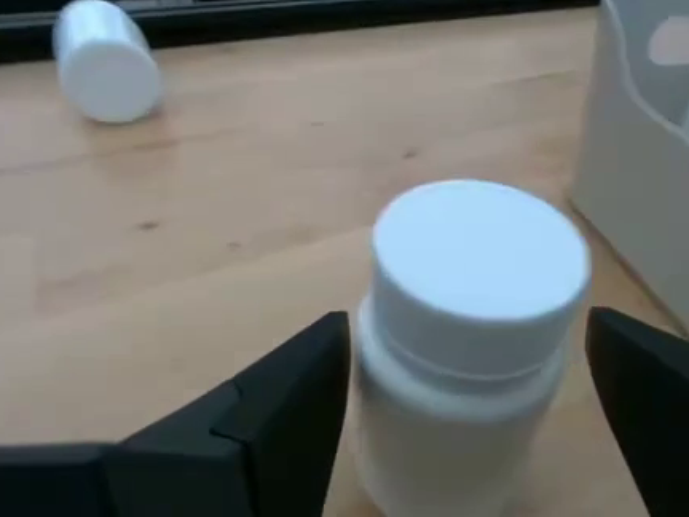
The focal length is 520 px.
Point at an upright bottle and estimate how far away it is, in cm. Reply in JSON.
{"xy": [471, 334], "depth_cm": 7.5}
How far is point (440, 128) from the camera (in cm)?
25.3
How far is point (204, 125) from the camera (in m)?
0.233
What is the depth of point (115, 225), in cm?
17.7
